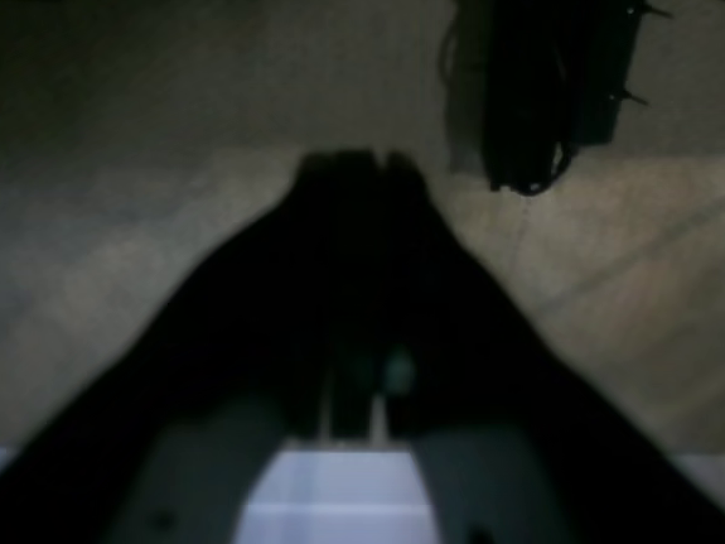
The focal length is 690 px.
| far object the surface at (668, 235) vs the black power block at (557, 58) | The surface at (668, 235) |
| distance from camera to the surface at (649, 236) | 30.5 inches |
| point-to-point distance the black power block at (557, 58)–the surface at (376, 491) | 31.6 inches |
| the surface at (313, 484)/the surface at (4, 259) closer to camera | The surface at (4, 259) |
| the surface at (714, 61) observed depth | 24.7 inches |
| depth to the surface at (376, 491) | 45.0 inches |
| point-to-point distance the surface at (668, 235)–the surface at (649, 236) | 0.8 inches |
